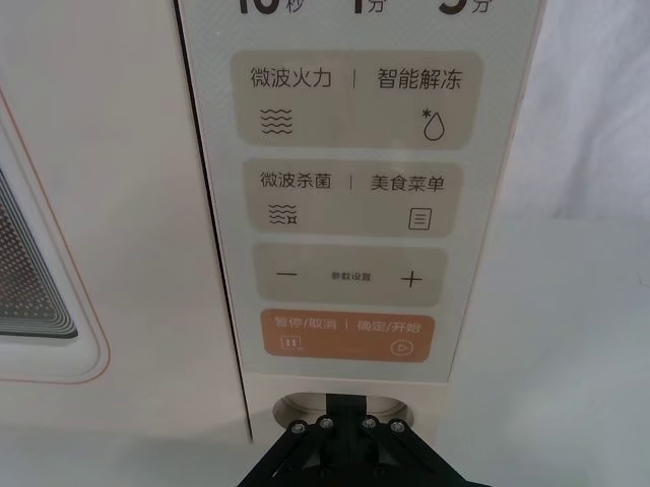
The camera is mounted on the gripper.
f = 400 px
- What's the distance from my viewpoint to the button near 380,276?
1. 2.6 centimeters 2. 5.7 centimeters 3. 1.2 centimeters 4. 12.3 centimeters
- 4. 12.3 centimeters
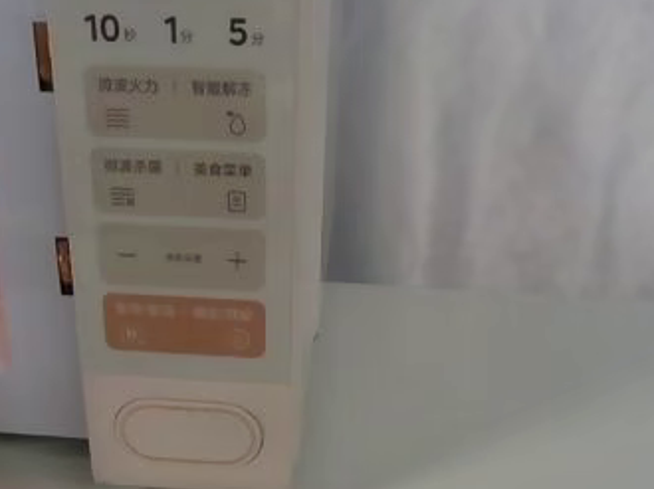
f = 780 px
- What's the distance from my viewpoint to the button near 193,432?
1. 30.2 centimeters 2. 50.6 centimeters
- 1. 30.2 centimeters
